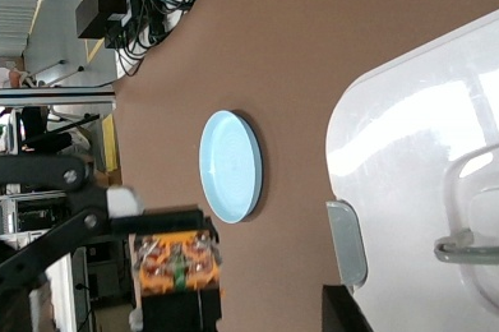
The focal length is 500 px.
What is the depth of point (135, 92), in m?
1.26
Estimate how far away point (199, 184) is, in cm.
94.9
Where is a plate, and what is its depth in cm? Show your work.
Location: (229, 146)
Opposite edges: (230, 113), (230, 222)
Apparent size = 222 − 113 = 109 px
Actual size ≈ 18.4 cm
Distance from the camera = focal length × actual size / apparent size = 500 × 18.4 / 109 = 84.4 cm
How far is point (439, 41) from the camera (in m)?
0.31
